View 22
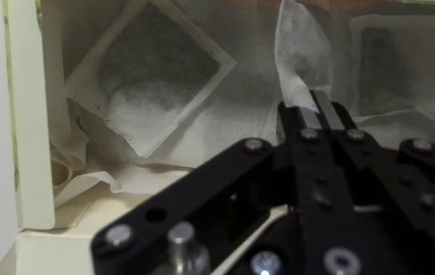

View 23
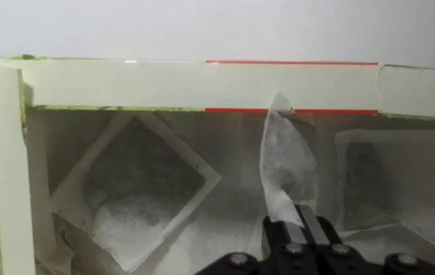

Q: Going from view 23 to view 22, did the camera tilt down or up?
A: down
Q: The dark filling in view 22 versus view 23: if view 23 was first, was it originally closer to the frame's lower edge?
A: yes
